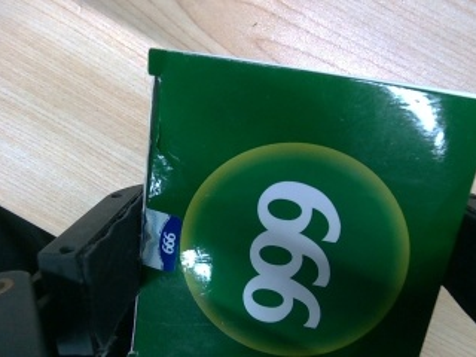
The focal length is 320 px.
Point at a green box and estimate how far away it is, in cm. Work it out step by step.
Position in the image: (313, 167)
Edges: (147, 202), (460, 220)
Size in pixels = √((460 − 147)² + (220 − 202)²) = 314 px
Real size ≈ 6.5 cm
Distance = focal length × real size / size in pixels = 320 × 6.5 / 314 = 6.6 cm
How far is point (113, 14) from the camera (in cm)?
14.3
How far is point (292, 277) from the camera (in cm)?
6.9
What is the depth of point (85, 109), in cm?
15.3
